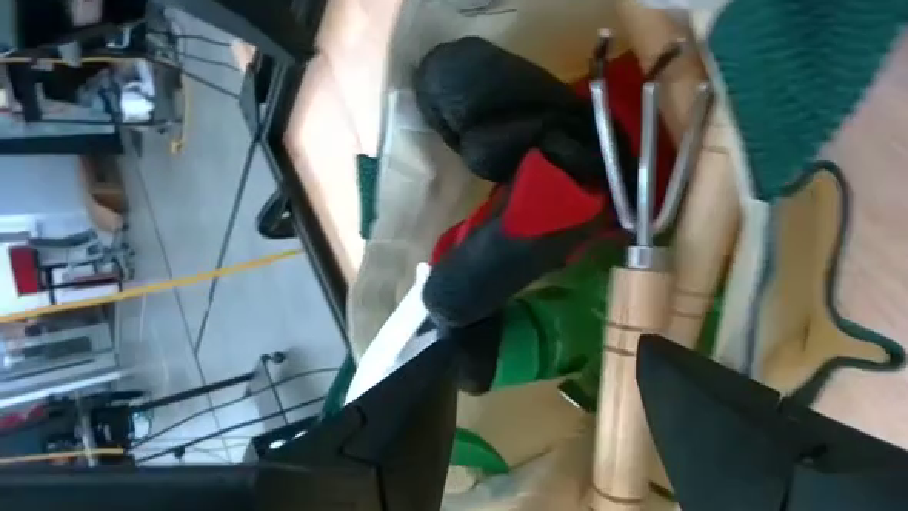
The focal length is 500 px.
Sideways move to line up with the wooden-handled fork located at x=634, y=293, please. That's 1 in to the right.
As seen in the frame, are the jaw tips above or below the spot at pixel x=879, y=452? The jaw tips appear above the spot at pixel x=879, y=452 in the frame.
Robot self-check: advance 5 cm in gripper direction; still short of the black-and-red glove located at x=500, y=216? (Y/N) N
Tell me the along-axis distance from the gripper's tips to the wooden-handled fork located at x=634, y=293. 1 in along the approach axis.
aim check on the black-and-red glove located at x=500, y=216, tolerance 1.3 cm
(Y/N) N
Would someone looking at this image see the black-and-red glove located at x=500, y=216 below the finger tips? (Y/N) N.
